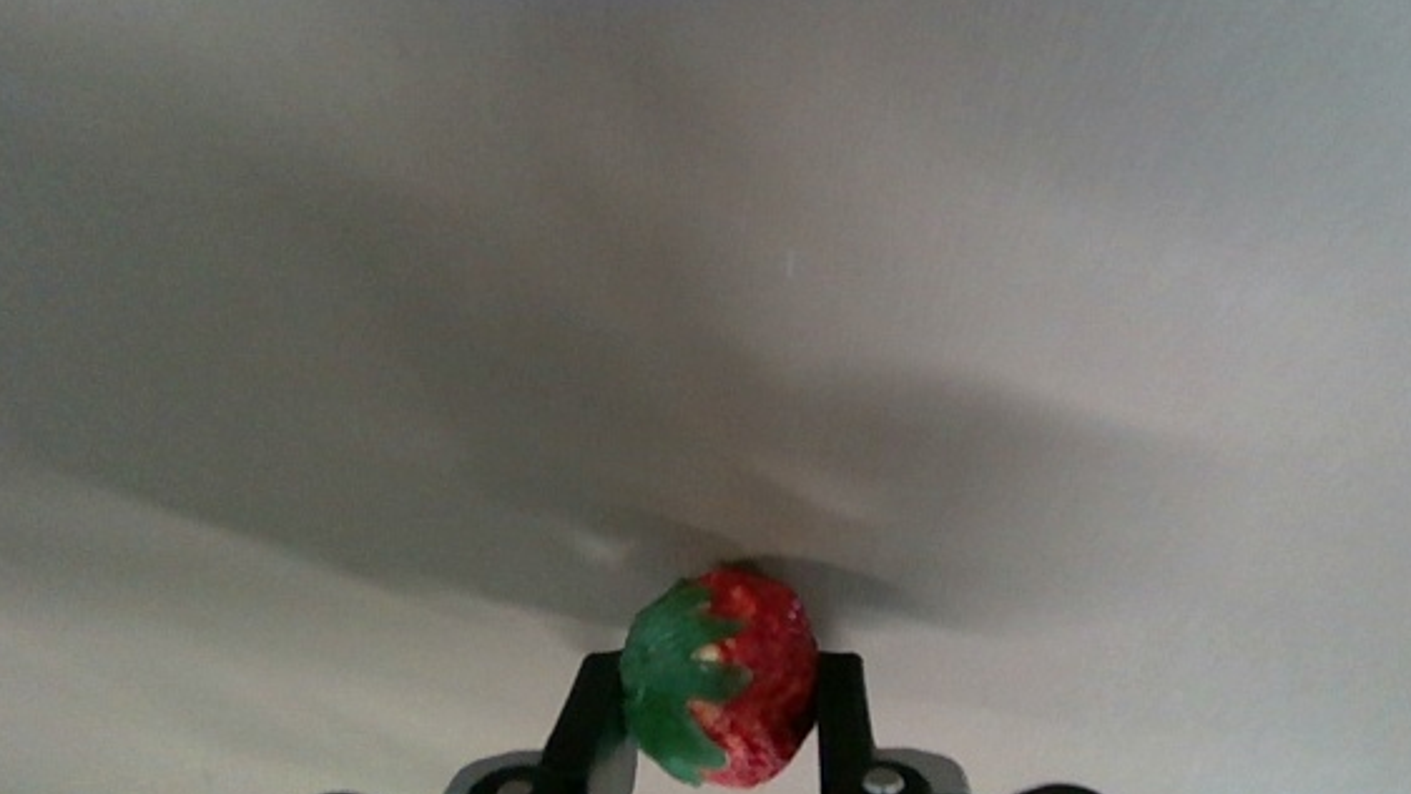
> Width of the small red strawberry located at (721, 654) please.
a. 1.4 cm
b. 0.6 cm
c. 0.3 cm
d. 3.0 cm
d
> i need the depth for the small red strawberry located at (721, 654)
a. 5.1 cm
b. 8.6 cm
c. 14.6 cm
c
